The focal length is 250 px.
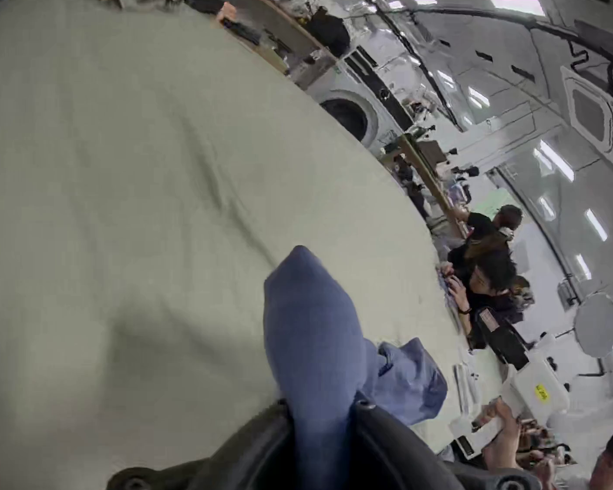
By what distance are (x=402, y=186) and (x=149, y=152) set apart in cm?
492.6

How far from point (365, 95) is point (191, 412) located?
1463mm

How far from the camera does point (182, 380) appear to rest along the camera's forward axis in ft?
0.512

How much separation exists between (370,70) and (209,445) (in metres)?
1.495

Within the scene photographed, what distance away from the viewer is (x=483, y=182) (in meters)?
5.836

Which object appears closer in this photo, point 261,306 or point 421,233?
point 261,306

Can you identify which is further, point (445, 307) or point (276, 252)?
point (445, 307)

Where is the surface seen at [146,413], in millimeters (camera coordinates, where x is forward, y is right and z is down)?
(123, -116, 113)

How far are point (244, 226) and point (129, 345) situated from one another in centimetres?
18.4

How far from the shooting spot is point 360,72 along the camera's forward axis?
3.591 feet

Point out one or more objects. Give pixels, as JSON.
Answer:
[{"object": "blue cloth", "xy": [310, 330]}]

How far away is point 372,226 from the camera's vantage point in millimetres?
625

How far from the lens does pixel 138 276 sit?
173mm

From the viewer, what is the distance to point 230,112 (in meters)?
0.399

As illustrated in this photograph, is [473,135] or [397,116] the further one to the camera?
[473,135]

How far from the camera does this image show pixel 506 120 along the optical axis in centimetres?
458.1

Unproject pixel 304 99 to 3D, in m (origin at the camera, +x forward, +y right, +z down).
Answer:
(0.854, -0.014, -0.556)

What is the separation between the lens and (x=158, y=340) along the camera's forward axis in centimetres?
16.0
